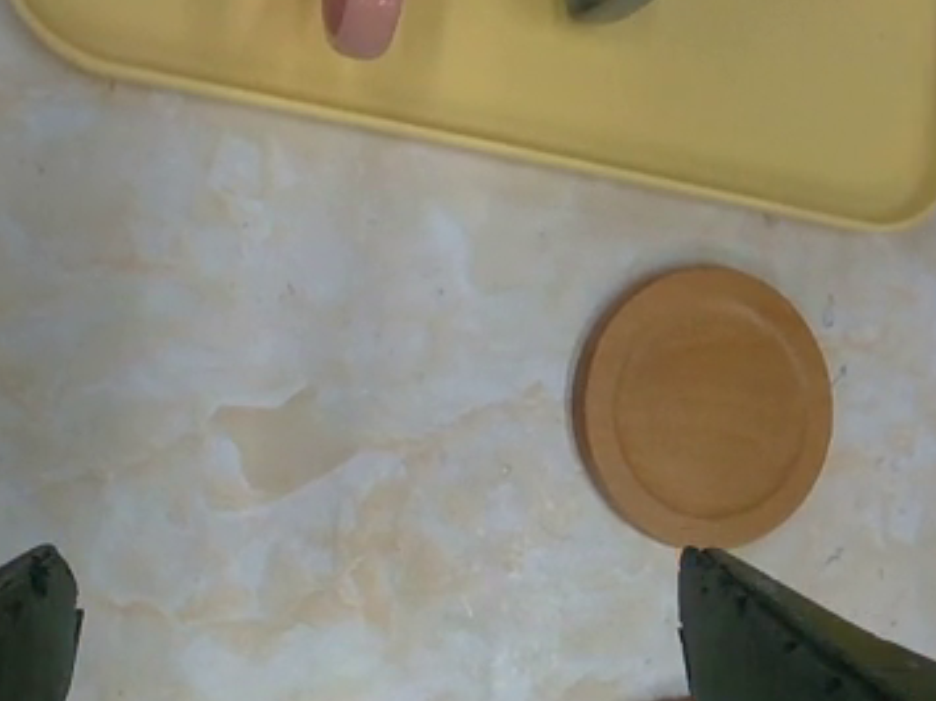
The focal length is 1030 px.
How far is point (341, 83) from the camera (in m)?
0.297
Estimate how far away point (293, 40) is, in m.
0.294
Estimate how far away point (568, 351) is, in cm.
31.8
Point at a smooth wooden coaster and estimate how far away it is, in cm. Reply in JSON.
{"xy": [702, 388], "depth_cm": 32.5}
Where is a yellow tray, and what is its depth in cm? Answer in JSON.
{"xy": [794, 80], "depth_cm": 33.6}
